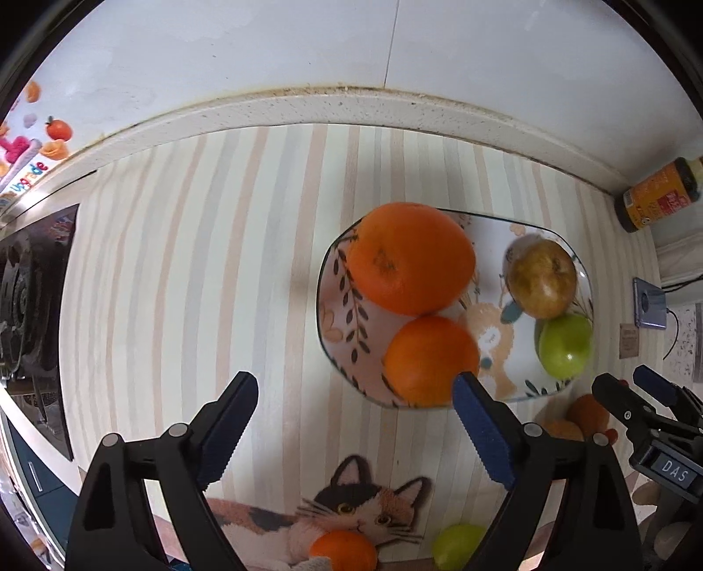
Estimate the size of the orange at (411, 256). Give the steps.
Physical size ≈ 7.0 cm
Edge pixels: (391, 311), (431, 207)
Size in pixels = √((431 - 391)² + (311 - 207)²) = 111 px
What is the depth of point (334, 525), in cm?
19.1
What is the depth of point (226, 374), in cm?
21.0
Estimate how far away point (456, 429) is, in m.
0.209
